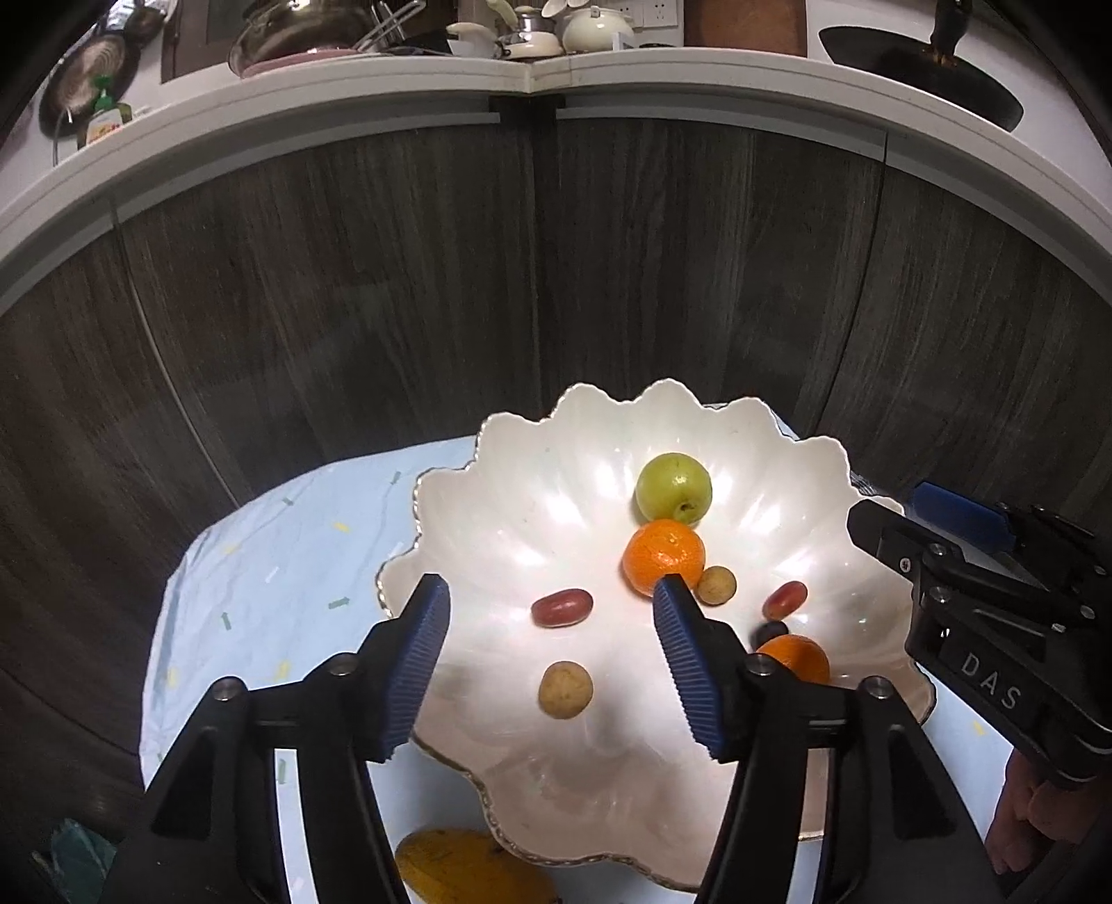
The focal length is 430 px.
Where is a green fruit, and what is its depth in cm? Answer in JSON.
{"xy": [673, 485], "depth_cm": 24.2}
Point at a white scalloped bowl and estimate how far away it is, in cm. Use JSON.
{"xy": [538, 516], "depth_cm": 26.5}
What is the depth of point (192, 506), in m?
0.293
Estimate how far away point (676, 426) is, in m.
0.281
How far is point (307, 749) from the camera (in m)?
0.049
